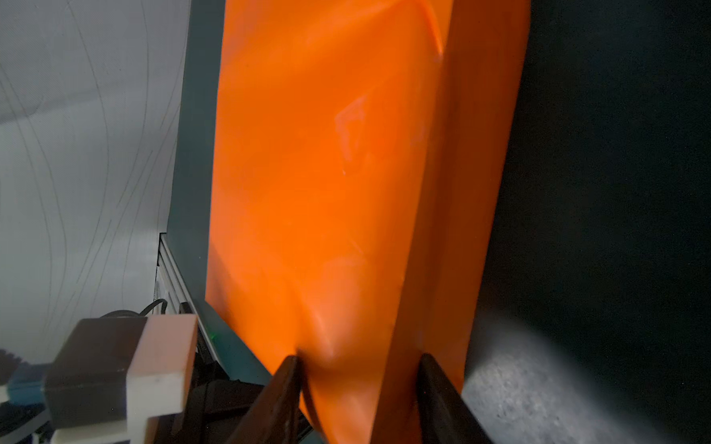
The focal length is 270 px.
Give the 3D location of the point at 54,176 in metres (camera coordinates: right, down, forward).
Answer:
(-0.517, -0.073, 0.458)

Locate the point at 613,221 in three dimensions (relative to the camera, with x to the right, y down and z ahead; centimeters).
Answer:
(9.2, 0.0, 9.6)

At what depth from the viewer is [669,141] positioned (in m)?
0.087

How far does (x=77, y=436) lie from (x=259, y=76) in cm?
15.4

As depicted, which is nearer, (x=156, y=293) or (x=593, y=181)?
(x=593, y=181)

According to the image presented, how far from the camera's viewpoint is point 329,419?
0.083m

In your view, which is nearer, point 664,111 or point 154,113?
point 664,111

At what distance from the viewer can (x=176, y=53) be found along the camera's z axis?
492 millimetres

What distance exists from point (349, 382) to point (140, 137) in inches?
24.61

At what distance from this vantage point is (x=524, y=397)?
0.115 m

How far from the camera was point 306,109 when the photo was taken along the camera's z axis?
0.279ft

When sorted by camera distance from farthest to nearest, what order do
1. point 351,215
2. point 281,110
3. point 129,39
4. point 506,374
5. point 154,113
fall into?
point 154,113 → point 129,39 → point 506,374 → point 281,110 → point 351,215

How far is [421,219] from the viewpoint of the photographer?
6.7 centimetres

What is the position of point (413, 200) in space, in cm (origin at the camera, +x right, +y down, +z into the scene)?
(1.4, -0.5, 6.4)

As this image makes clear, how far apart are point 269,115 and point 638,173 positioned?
0.132m

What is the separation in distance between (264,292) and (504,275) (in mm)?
104

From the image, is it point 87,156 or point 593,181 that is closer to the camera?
point 593,181

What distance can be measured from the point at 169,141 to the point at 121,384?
1.842 feet

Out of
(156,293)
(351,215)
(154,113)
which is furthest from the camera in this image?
(156,293)

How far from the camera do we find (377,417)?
7.4 cm

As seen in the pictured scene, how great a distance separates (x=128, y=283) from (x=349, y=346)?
74.3 cm

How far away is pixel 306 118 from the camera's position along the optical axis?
0.279ft

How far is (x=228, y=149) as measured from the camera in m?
0.128
